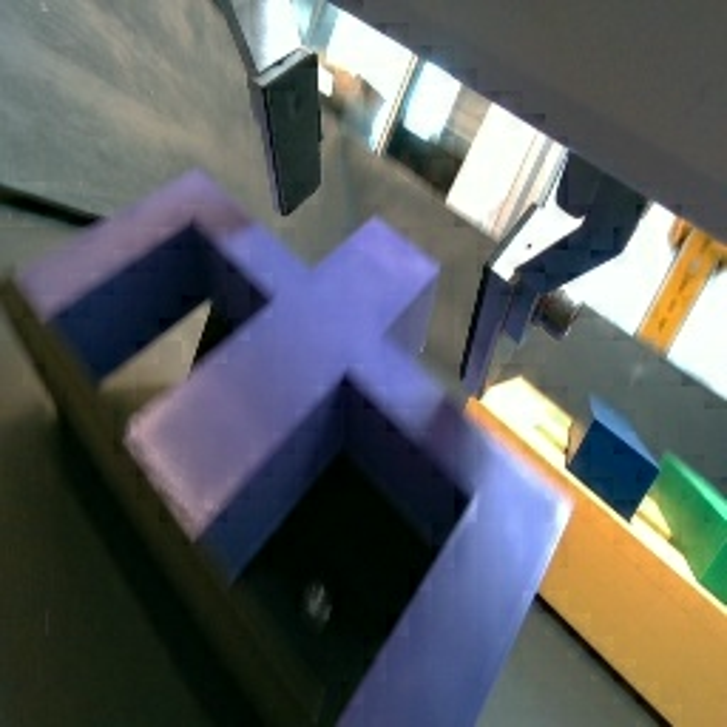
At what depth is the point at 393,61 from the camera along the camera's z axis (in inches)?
53.96

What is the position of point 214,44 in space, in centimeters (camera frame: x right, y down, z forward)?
(-13.6, -23.0, 42.3)

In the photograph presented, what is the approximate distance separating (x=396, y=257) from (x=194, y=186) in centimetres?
7.8

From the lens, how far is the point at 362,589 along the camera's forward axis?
0.155 meters

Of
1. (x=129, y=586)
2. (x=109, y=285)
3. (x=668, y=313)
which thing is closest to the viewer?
(x=129, y=586)

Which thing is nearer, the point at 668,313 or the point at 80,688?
the point at 80,688

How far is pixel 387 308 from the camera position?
0.142 metres

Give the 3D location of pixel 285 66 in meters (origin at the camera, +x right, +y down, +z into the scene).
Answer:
(-0.022, -0.070, 0.139)

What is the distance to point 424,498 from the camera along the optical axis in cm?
12.4

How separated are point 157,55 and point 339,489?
33.1cm

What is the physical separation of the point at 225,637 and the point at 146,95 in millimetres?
334

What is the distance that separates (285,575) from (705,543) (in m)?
0.235

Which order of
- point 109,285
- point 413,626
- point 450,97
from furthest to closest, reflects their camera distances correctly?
1. point 450,97
2. point 109,285
3. point 413,626

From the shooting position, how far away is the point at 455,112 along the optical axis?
1160 millimetres

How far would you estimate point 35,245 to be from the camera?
0.231 metres

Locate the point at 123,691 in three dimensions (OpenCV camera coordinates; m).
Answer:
(-0.052, 0.056, 0.099)

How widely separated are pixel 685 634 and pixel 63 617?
0.259 meters

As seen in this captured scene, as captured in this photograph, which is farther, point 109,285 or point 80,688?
point 109,285

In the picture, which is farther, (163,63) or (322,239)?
(322,239)

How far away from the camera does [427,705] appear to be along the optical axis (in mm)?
83

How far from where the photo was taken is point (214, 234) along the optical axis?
6.00 inches

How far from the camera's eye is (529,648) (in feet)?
0.674

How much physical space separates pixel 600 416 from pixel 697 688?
0.111m
